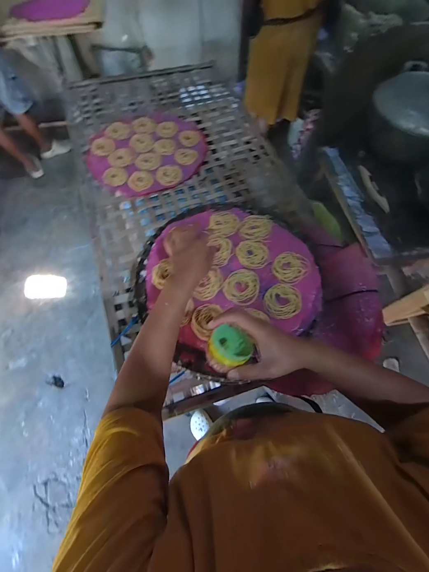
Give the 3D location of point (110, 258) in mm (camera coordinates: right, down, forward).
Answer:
(-265, -71, 658)

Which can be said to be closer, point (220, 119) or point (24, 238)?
point (220, 119)

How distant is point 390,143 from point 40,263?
214.9 centimetres

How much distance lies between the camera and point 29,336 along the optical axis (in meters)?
1.52

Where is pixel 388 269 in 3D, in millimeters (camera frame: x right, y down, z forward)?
(827, -77, 1224)

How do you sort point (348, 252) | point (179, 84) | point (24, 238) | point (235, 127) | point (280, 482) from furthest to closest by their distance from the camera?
point (24, 238) > point (179, 84) > point (235, 127) > point (348, 252) > point (280, 482)

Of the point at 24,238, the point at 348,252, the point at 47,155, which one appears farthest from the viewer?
the point at 47,155

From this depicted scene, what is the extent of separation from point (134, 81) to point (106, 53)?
5.162 feet

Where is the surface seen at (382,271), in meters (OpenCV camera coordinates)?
(0.804, -0.070, 1.227)

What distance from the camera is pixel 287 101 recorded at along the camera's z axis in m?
1.62

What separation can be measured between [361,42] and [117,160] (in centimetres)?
139.8

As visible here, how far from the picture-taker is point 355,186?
1.33 meters

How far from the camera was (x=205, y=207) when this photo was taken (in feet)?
2.11

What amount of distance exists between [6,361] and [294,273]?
168.1 cm

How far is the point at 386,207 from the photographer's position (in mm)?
1214

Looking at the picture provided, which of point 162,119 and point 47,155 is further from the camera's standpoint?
point 47,155

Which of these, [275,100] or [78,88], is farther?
[275,100]

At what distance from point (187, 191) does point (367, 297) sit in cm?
55.4

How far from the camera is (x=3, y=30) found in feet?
4.77

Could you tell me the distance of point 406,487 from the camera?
21.7cm

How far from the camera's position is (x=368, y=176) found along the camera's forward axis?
1271 mm

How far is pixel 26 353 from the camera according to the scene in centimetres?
147.7

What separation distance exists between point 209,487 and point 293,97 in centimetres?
200.9
